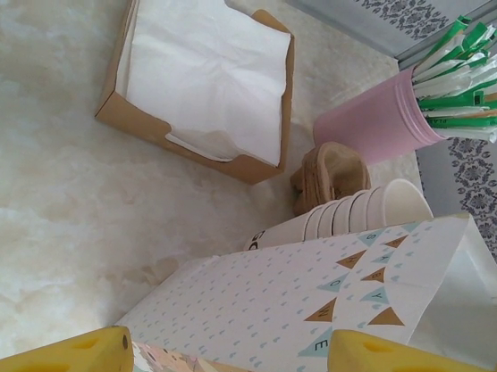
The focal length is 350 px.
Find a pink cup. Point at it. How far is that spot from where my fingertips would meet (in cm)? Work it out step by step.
Where the fingertips would meet: at (231, 345), depth ≈ 9.4 cm
Pink cup: at (382, 124), depth ≈ 46.0 cm
Forward = object depth - fingertip depth = 46.0 - 9.4 = 36.6 cm
Right of the fingertips ≈ 20.2 cm
Down from the fingertips ≈ -15.6 cm
Distance = √(forward² + right² + down²) = √(36.6² + 20.2² + (-15.6)²) = 44.6 cm
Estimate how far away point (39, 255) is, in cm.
29.8
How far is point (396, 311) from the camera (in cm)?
13.2
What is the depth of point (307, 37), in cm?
59.2
